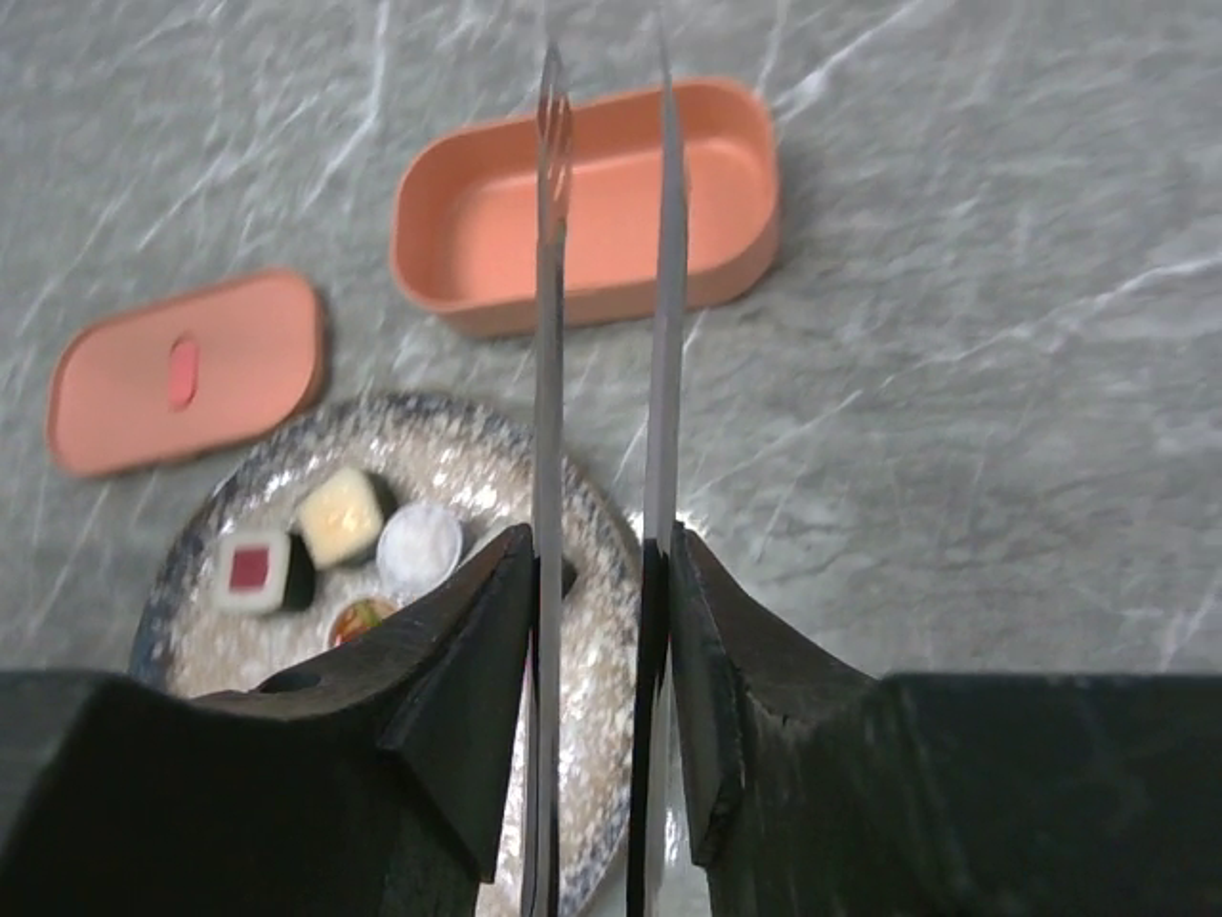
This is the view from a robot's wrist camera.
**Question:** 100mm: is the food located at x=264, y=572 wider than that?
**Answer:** no

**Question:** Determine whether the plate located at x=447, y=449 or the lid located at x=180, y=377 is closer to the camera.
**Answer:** the plate

